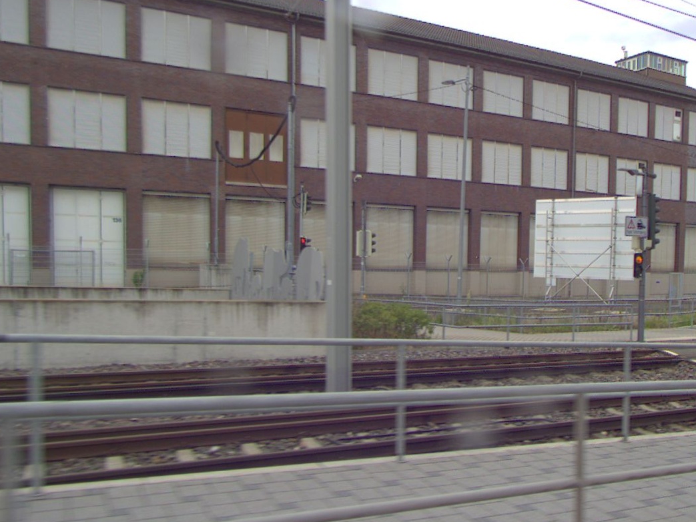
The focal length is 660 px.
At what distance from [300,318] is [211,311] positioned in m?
1.73

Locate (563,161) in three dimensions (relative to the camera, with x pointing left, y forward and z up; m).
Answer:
(-15.23, 45.33, 6.73)

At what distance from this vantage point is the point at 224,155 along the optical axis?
36036 millimetres

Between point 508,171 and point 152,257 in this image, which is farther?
point 508,171

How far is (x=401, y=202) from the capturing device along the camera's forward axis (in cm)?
4037

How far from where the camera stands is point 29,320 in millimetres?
11546

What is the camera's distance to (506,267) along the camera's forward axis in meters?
43.7

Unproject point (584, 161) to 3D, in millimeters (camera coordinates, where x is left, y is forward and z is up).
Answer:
(-17141, 46245, 6906)

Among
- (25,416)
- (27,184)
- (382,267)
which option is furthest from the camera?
(382,267)

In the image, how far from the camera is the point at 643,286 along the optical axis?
1929 inches

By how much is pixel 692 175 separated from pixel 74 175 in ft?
148

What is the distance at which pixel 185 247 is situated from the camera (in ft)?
117

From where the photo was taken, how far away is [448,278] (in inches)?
1651

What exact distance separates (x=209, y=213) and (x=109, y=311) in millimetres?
24161

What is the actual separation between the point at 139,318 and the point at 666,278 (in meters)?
39.2

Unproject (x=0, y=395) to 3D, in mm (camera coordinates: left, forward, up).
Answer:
(4253, 8567, -1606)

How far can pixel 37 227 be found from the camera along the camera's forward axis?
3280 cm

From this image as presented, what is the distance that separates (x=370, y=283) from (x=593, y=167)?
19.5 meters

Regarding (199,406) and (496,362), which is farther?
(496,362)

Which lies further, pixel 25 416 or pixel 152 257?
pixel 152 257

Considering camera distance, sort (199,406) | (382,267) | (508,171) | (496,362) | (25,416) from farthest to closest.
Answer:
(508,171)
(382,267)
(496,362)
(199,406)
(25,416)

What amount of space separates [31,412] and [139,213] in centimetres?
2766

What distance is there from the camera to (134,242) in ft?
113
